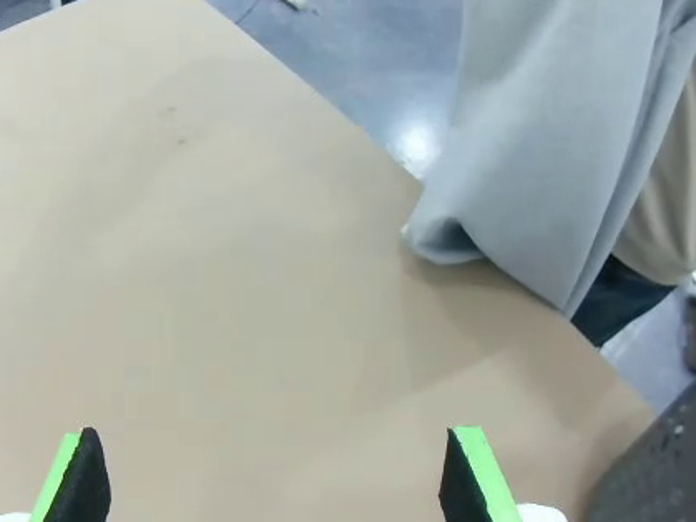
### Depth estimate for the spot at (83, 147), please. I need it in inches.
24.6 inches

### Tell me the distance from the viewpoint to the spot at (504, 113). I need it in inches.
18.3 inches

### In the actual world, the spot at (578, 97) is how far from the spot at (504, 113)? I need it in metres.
0.070 metres

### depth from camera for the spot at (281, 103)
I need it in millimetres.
709 millimetres

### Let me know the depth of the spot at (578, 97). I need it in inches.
16.2 inches

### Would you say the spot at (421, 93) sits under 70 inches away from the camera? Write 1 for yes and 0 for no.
0

